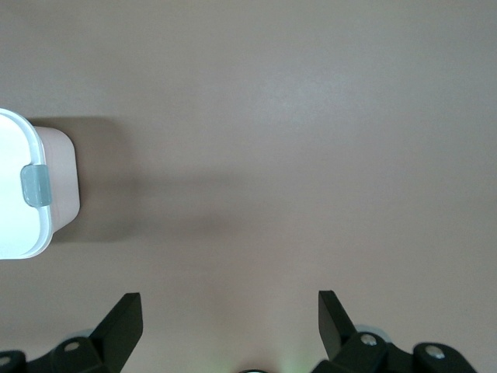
The approach-axis offset between the TCP and the lid at (25, 182) is 0.30 m.
The sideways correction needed to align the end effector with the lid at (25, 182) is 0.33 m to the left.
